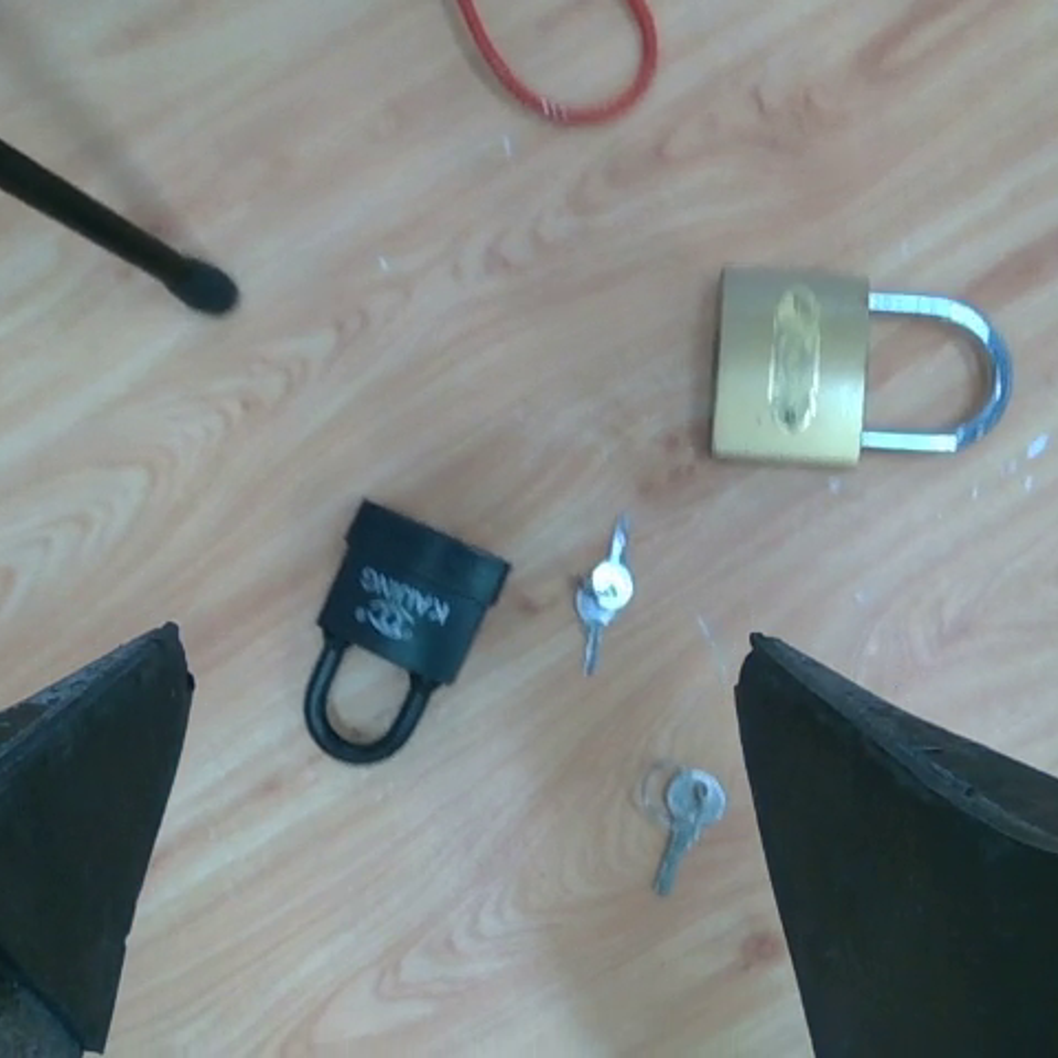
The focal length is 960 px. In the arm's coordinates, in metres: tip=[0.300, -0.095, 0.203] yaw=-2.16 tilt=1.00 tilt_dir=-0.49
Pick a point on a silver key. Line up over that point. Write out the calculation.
Silver key: at (697, 799)
Where the gripper would land: (542, 644)
Gap right in the image ≈ 0.054 m
Gap up in the image ≈ -0.053 m
Image right, in the arm's axes = (cos(yaw), sin(yaw)) = (cos(-2.16), sin(-2.16)) = (-0.556, -0.831)
Image up, in the arm's axes = (-sin(yaw), cos(yaw)) = (0.831, -0.556)
Move = gap right × image right + gap up × image up = 0.054 × (-0.556, -0.831) + (-0.053) × (0.831, -0.556) = (-0.074, -0.015) m
Goal = tip + move = (0.300, -0.095) + (-0.074, -0.015) = (0.226, -0.110) m
Distance to move = √((-0.074)² + (-0.015)²) = 0.076 m
Already lined up (within 0.02 m)? 0.076 ≥ 0.02, so no
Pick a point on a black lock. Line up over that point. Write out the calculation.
Black lock: at (417, 585)
Where the gripper would land: (542, 644)
Gap right in the image ≈ -0.041 m
Gap up in the image ≈ 0.020 m
Image right, in the arm's axes = (cos(yaw), sin(yaw)) = (cos(-2.16), sin(-2.16)) = (-0.556, -0.831)
Image up, in the arm's axes = (-sin(yaw), cos(yaw)) = (0.831, -0.556)
Move = gap right × image right + gap up × image up = -0.041 × (-0.556, -0.831) + 0.020 × (0.831, -0.556) = (0.039, 0.023) m
Goal = tip + move = (0.300, -0.095) + (0.039, 0.023) = (0.339, -0.072) m
Distance to move = √(0.039² + 0.023²) = 0.045 m
Already lined up (within 0.02 m)? 0.045 ≥ 0.02, so no
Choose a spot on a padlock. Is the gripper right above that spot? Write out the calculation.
Padlock: at (794, 314)
Where the gripper would land: (542, 644)
Gap right in the image ≈ 0.087 m
Gap up in the image ≈ 0.115 m
Image right, in the arm's axes = (cos(yaw), sin(yaw)) = (cos(-2.16), sin(-2.16)) = (-0.556, -0.831)
Image up, in the arm's axes = (-sin(yaw), cos(yaw)) = (0.831, -0.556)
Move = gap right × image right + gap up × image up = 0.087 × (-0.556, -0.831) + 0.115 × (0.831, -0.556) = (0.047, -0.136) m
Goal = tip + move = (0.300, -0.095) + (0.047, -0.136) = (0.347, -0.231) m
Distance to move = √(0.047² + (-0.136)²) = 0.144 m
Lined up (within 0.02 m)? 0.144 ≥ 0.02, so no
